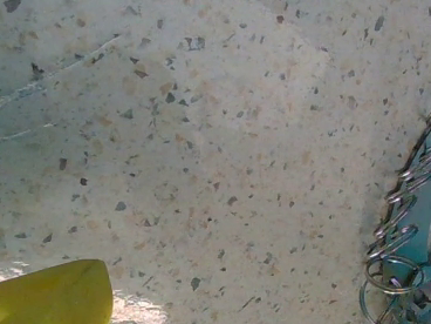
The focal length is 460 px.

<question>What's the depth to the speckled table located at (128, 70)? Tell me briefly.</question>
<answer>Somewhere near 117mm.</answer>
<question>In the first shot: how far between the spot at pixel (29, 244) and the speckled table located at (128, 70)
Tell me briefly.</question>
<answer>The distance is about 50mm.</answer>
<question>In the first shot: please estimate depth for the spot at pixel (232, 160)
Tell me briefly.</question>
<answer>It's roughly 140mm from the lens.</answer>
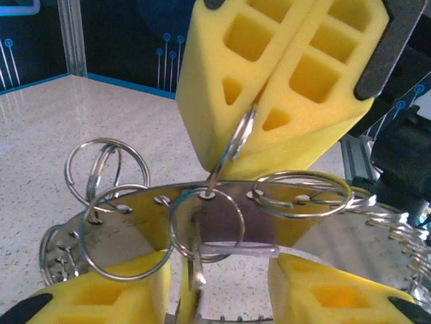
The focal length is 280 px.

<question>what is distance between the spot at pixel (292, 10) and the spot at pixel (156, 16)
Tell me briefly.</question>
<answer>Somewhere around 698mm.</answer>
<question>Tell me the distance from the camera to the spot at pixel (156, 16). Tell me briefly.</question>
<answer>The depth is 673mm.</answer>
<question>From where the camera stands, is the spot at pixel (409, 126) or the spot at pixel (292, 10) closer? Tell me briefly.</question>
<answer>Looks like the spot at pixel (292, 10).</answer>
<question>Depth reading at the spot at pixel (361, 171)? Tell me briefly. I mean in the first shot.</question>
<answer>Somewhere near 168mm.</answer>
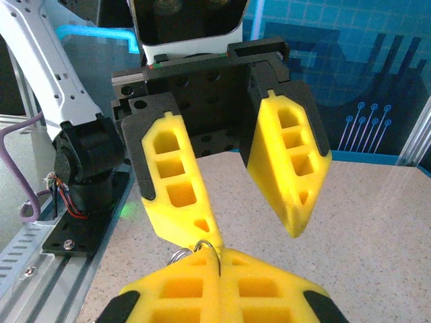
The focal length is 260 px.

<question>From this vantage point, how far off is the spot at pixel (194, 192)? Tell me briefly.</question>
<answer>Close to 107mm.</answer>
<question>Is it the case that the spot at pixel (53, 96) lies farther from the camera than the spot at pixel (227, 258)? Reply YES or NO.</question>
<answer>YES.</answer>
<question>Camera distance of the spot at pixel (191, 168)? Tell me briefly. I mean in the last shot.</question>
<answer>I'd estimate 108mm.</answer>
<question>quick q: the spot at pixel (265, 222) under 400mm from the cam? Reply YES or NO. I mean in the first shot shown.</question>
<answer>YES.</answer>
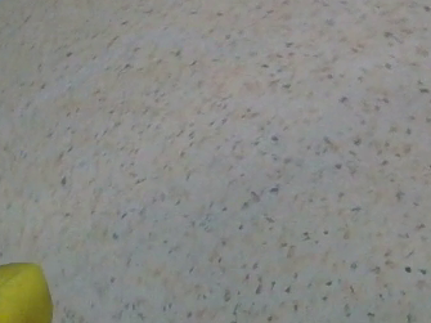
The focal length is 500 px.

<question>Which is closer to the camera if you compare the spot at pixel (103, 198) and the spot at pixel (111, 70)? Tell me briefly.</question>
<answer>Pretty sure it's the spot at pixel (103, 198).</answer>
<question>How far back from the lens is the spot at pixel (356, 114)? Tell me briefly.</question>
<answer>I'd estimate 213mm.</answer>
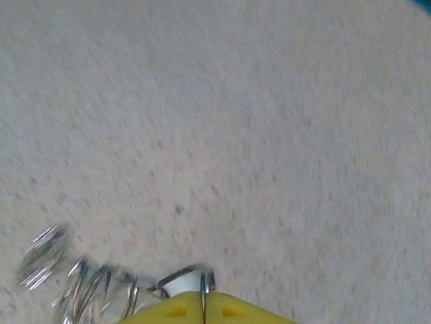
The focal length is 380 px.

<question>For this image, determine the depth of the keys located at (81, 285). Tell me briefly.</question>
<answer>I'd say 249mm.</answer>
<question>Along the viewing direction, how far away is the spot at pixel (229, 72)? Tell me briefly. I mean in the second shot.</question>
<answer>Roughly 65mm.</answer>
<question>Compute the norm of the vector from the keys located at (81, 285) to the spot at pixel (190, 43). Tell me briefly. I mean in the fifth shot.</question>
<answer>Estimated: 267mm.</answer>
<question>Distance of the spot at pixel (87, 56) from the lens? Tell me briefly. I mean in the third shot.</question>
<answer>I'd say 618mm.</answer>
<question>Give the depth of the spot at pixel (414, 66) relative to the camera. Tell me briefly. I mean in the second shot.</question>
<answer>Close to 106mm.</answer>
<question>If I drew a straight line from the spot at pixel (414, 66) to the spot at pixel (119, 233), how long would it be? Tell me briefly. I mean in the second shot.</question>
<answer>About 120mm, straight-line.</answer>
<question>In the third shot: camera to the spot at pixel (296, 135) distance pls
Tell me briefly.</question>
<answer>Roughly 123mm from the viewpoint.</answer>
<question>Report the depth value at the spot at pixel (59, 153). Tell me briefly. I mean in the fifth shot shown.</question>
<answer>Somewhere near 305mm.</answer>
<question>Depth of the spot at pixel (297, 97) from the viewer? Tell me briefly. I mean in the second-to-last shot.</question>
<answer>235mm.</answer>
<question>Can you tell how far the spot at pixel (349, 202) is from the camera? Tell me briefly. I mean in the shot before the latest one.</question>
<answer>Roughly 197mm from the viewpoint.</answer>
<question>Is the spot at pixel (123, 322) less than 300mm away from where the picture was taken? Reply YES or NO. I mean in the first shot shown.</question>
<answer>YES.</answer>
